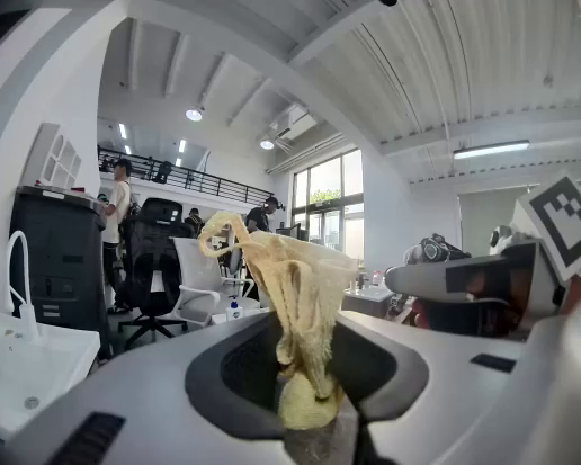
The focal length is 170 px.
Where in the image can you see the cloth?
(295, 279)

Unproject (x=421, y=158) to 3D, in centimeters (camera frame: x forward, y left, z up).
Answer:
(243.1, -234.6, 134.2)

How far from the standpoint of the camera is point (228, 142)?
20.505 ft

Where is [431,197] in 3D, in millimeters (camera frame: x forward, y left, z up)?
(3193, -3267, 808)

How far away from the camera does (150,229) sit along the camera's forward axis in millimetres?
986

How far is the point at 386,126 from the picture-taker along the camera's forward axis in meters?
1.93

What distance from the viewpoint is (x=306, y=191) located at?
6.61 meters

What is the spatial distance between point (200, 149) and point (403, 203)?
7370 millimetres

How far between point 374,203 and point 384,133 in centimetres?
245.8

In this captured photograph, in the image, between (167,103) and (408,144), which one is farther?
(167,103)

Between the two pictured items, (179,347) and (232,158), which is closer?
(179,347)

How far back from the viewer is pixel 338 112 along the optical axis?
152.9 centimetres

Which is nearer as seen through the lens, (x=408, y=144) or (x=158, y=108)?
(x=408, y=144)

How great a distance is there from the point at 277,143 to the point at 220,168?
8.110 ft

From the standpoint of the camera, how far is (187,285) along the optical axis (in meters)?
0.99

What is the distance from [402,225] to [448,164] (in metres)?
1.76

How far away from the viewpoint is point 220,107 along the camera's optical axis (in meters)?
5.14

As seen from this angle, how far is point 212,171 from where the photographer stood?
20.252ft
